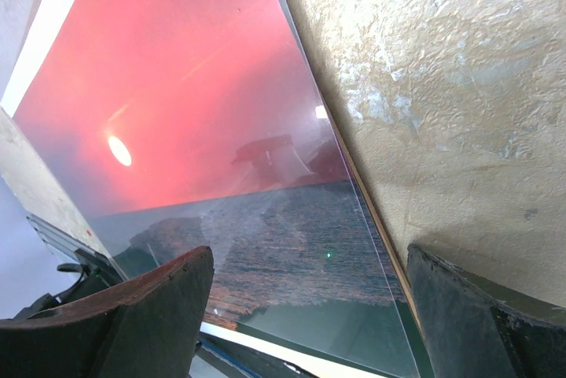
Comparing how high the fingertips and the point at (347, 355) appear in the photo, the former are higher.
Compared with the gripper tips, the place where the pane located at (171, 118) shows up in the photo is higher.
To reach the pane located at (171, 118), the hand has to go left.
